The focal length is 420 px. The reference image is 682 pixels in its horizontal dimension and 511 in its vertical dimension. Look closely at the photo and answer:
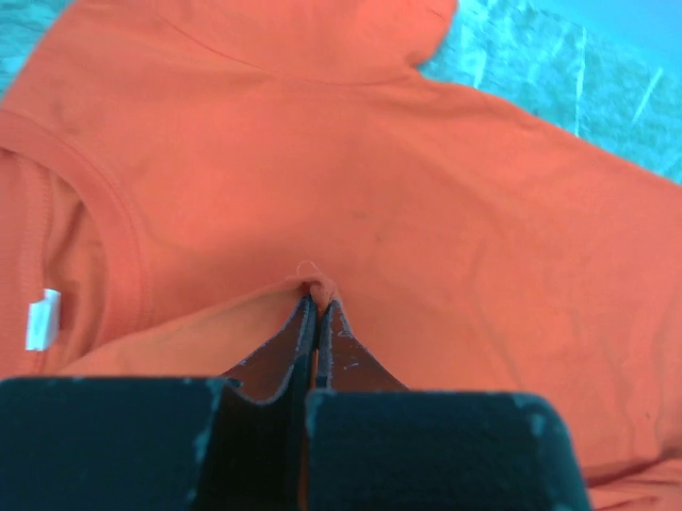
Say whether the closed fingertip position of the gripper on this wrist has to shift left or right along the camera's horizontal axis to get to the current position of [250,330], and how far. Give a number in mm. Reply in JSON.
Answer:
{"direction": "left", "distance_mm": 50}

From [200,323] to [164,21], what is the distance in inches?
7.45

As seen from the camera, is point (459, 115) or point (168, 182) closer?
point (168, 182)

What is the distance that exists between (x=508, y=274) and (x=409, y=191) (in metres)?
0.107

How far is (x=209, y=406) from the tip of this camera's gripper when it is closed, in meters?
0.114

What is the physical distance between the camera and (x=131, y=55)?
0.828 ft

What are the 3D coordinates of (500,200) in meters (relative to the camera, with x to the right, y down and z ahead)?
(0.127, -0.046, 0.329)

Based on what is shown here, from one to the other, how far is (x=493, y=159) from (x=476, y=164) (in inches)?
0.65

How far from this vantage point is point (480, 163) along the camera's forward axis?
1.062ft

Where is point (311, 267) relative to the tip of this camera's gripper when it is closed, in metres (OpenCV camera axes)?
(-0.013, -0.011, 0.137)

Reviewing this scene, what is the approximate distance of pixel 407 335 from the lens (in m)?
0.308

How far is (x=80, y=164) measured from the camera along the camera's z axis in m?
0.245

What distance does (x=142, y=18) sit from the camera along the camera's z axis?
0.832 ft

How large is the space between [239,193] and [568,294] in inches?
11.02

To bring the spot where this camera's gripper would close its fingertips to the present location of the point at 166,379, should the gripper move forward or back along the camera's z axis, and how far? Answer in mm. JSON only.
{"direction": "back", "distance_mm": 114}

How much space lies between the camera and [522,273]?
336mm

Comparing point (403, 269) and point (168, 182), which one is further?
point (403, 269)

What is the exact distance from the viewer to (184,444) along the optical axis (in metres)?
0.031

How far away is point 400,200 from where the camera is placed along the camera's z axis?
30.5cm

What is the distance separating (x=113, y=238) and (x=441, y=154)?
232mm

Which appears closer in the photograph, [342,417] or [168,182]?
[342,417]

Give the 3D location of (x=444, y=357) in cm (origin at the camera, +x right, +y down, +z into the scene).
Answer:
(8.0, 7.5, 31.7)

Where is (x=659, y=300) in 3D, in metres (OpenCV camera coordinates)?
(0.295, 0.039, 0.380)

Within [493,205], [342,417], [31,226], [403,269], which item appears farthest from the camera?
[493,205]

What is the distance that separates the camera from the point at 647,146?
37.5 cm

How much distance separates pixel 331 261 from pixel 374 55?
15.0 centimetres

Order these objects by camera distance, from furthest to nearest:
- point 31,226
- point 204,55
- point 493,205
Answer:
point 493,205 → point 204,55 → point 31,226
